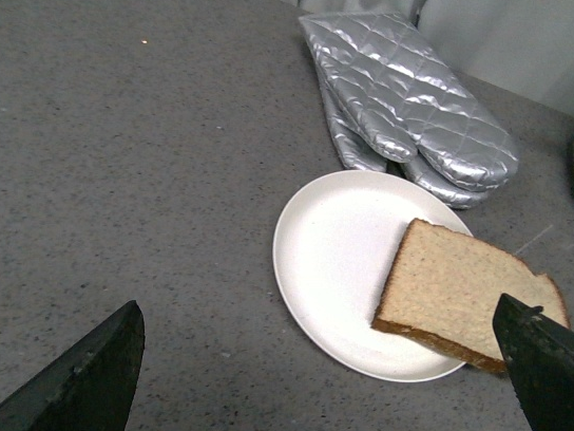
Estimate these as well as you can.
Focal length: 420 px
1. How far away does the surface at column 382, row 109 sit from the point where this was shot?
42.2 cm
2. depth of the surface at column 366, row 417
28.5 cm
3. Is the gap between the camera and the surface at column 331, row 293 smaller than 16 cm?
no
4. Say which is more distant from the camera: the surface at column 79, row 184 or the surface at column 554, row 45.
the surface at column 554, row 45
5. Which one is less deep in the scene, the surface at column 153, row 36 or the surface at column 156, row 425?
the surface at column 156, row 425
